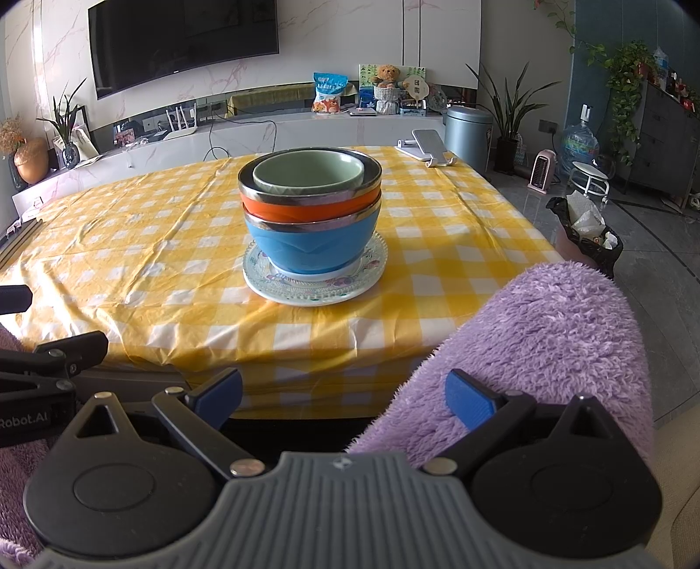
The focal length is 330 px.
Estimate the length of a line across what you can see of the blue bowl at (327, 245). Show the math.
True size: about 10.4 cm
Edge pixels: (256, 242), (372, 232)
Size in pixels = sqrt((372 - 256)^2 + (242 - 232)^2) = 116 px
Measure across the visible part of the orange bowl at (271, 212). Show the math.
True size: about 10.7 cm
Edge pixels: (246, 209), (373, 201)
Size in pixels = sqrt((373 - 246)^2 + (209 - 201)^2) = 127 px
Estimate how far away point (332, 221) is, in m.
0.252
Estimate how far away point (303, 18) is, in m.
1.357
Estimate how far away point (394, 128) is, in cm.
162.5
